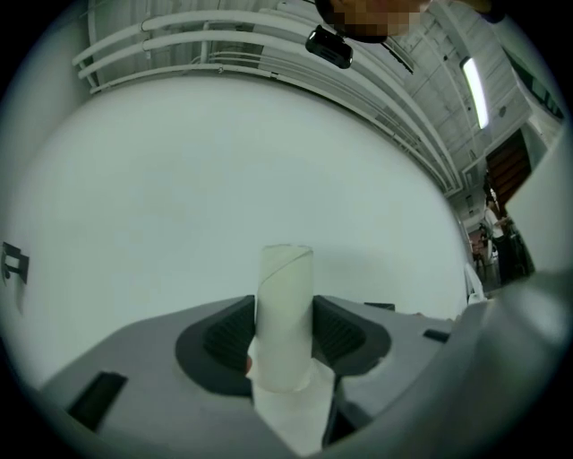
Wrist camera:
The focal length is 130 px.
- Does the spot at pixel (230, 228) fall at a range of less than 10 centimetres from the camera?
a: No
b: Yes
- a
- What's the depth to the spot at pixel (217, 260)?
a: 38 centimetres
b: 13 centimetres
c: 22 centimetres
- c
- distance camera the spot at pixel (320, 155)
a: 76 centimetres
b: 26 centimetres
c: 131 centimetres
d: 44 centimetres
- d
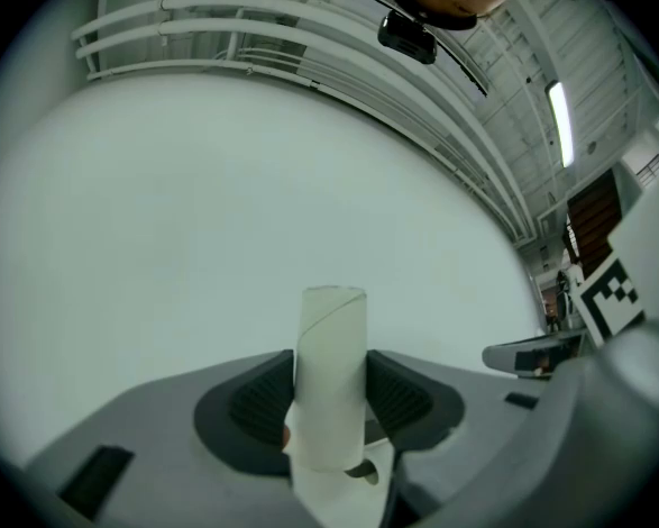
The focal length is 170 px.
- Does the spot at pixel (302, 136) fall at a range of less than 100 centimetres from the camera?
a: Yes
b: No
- a
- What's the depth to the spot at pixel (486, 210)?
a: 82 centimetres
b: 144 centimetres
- b
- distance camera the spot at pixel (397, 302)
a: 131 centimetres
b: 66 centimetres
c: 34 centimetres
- c
